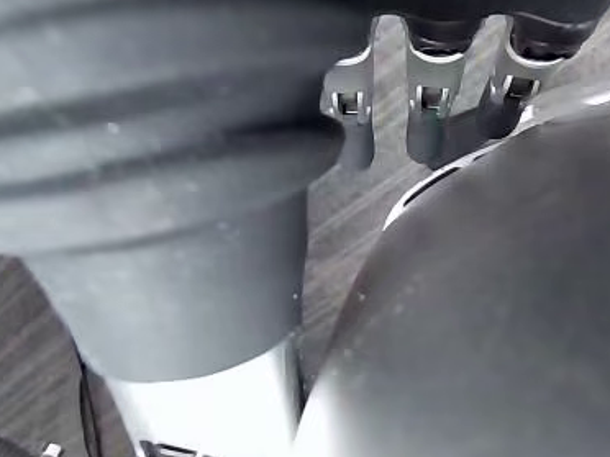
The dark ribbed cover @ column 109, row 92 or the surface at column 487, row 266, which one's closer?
the dark ribbed cover @ column 109, row 92

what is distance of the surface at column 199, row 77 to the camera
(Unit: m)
0.042 m

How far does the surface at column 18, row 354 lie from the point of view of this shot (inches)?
35.0 in

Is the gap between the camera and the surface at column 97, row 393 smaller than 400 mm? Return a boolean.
false

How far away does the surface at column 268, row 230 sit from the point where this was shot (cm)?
4.9 cm

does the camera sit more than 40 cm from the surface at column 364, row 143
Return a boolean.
false

